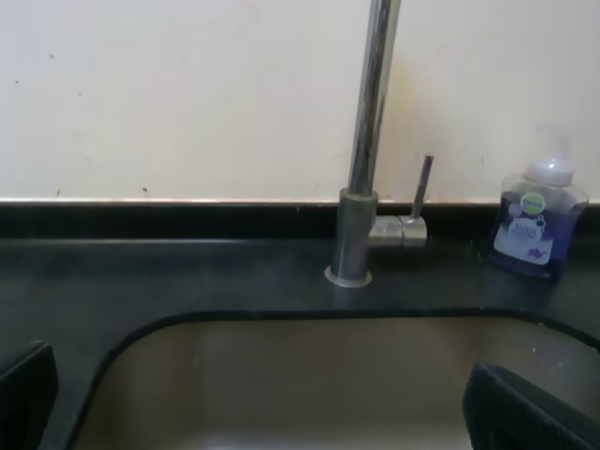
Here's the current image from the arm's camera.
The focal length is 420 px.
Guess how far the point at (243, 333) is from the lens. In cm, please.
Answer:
38.0
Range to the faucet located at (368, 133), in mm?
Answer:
380
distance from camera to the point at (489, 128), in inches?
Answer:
19.7
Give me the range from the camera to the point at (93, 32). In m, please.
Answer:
0.398
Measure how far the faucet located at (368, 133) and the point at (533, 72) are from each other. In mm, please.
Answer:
233
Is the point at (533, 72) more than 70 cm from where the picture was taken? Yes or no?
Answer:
no
